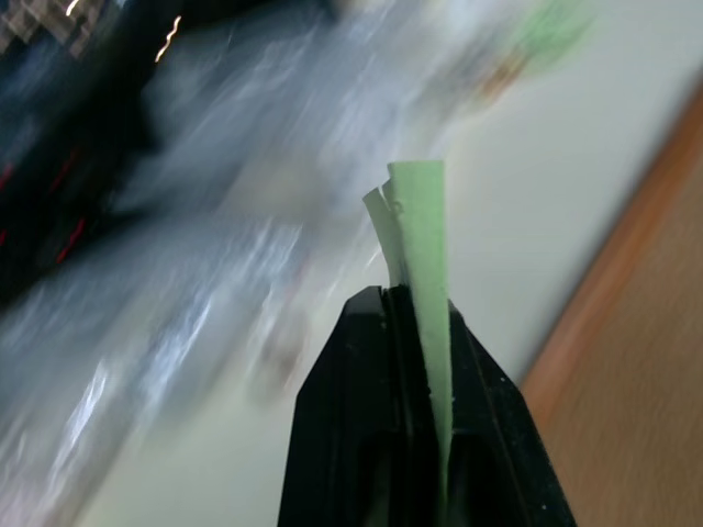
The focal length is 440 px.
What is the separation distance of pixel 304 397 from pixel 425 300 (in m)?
0.024

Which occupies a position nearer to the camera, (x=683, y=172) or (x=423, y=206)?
(x=423, y=206)

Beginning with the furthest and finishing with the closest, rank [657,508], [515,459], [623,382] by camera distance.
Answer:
1. [623,382]
2. [657,508]
3. [515,459]

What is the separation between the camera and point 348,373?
2.53 inches

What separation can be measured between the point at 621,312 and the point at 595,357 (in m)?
0.028

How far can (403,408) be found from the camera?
61mm

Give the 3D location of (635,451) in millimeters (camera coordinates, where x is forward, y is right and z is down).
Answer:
(188, 125, 81)

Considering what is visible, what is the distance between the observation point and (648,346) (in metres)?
0.207

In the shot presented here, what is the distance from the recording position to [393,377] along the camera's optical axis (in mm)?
65

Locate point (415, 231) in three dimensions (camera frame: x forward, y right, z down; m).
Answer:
(0.075, 0.011, -0.006)

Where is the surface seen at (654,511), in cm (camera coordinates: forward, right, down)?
(17.5, 12.4, 10.0)

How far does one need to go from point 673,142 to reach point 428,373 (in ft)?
0.910

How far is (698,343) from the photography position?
199 millimetres

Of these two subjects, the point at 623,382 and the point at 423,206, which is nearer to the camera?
the point at 423,206

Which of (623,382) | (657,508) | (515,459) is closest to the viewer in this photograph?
(515,459)

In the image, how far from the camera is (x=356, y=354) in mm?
67

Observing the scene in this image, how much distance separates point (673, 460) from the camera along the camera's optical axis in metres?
0.181

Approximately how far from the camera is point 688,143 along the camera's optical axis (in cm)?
24.9

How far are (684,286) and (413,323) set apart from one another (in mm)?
211

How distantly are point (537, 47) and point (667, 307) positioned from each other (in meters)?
0.261

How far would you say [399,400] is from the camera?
62 millimetres
